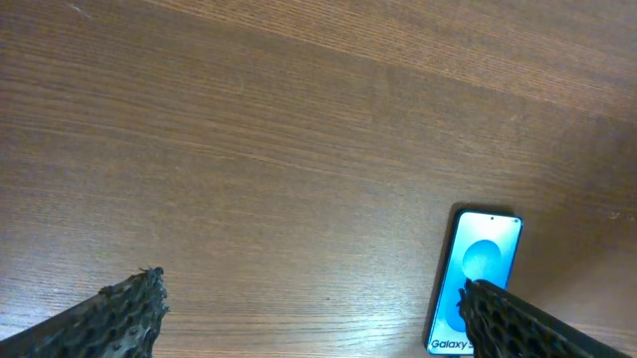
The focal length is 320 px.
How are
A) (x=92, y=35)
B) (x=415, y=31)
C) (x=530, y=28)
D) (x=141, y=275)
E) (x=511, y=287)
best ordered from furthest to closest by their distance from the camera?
(x=511, y=287) → (x=530, y=28) → (x=415, y=31) → (x=92, y=35) → (x=141, y=275)

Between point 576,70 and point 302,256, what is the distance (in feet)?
1.081

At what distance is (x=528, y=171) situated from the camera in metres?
0.330

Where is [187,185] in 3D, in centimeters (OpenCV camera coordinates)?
(-10.7, 0.5, 26.3)

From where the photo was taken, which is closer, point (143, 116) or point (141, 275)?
point (141, 275)

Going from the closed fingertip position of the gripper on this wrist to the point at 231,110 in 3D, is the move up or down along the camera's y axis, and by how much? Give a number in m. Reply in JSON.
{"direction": "up", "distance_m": 0.089}

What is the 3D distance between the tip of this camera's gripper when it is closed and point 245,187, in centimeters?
19.0

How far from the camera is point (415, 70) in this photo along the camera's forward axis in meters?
0.286

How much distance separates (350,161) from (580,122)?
0.830 ft

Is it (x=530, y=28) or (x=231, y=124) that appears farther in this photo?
(x=530, y=28)

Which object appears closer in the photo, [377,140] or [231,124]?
[231,124]

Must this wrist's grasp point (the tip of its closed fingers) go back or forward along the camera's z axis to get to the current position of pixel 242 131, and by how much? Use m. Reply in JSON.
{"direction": "forward", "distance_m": 0.169}

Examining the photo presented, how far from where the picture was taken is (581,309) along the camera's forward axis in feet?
1.250

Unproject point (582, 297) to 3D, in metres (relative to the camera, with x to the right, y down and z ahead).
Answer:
(0.312, 0.140, 0.378)

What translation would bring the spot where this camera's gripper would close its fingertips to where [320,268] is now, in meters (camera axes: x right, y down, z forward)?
(0.003, 0.048, 0.205)

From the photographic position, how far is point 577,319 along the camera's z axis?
382mm

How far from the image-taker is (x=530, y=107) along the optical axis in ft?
1.042

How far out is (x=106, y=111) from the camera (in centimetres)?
24.1

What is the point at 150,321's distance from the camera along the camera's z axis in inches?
3.49

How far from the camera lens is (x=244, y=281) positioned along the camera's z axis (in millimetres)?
287

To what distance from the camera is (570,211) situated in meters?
0.351

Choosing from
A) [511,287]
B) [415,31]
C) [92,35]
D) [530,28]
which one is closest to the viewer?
[92,35]

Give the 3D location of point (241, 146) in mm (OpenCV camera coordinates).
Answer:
(-64, -27, 266)

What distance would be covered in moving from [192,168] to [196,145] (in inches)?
0.74

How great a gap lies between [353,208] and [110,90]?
0.711 feet

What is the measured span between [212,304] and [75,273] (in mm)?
111

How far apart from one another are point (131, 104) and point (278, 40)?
123 millimetres
